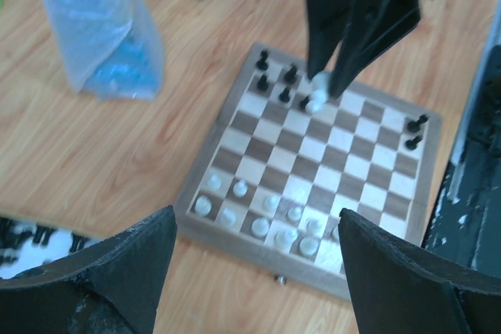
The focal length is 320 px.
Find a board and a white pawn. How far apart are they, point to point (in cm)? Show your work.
Board: pixel (330, 160), depth ≈ 40.0 cm
White pawn: pixel (239, 189), depth ≈ 37.0 cm
Gap across the image ≈ 11.8 cm
Depth gap = 40.0 - 37.0 = 3.0 cm
Distance = sqrt(gap across the image^2 + depth gap^2) = sqrt(11.8^2 + 3.0^2) = 12.2 cm
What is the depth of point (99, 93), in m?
0.407
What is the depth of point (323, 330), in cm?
35.7
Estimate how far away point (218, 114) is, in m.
0.432
